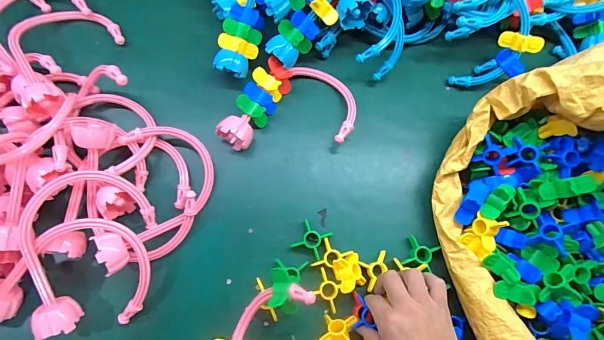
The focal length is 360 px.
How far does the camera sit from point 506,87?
0.444m

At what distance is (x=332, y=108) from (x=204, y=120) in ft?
0.625

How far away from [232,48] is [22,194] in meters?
0.314

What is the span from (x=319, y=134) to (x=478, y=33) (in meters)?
0.299

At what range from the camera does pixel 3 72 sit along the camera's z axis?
0.459m

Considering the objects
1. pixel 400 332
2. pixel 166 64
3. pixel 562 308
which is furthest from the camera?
pixel 166 64

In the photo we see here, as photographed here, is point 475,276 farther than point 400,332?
Yes

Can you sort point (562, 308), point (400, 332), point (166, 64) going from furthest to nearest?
point (166, 64) → point (562, 308) → point (400, 332)

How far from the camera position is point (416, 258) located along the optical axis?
465 mm

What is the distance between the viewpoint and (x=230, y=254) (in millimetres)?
470

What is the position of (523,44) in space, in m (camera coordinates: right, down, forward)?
(0.307, -0.173, 0.493)

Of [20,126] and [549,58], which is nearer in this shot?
[20,126]

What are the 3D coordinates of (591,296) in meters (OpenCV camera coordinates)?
(0.359, 0.157, 0.442)

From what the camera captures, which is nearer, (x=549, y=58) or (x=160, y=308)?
(x=160, y=308)

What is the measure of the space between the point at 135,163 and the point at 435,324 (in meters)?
0.407

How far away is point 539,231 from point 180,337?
462 millimetres

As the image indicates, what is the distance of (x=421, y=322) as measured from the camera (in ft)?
1.196

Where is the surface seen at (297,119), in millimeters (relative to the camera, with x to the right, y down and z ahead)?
(-7, -74, 524)

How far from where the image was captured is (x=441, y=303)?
15.03 inches

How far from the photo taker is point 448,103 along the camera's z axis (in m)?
0.547

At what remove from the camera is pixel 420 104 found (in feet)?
1.795

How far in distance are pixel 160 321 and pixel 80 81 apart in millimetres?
347

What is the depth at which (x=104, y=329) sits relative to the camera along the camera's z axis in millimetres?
444
